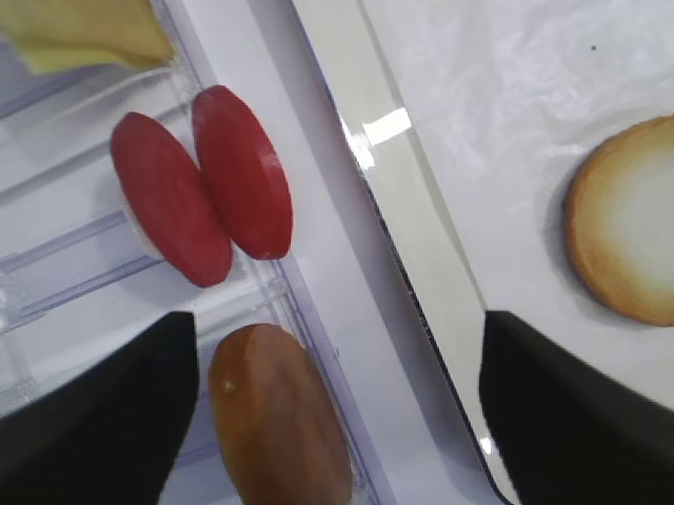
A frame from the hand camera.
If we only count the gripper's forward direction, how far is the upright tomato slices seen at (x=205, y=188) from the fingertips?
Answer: 15.2 centimetres
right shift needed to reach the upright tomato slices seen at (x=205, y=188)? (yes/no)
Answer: no
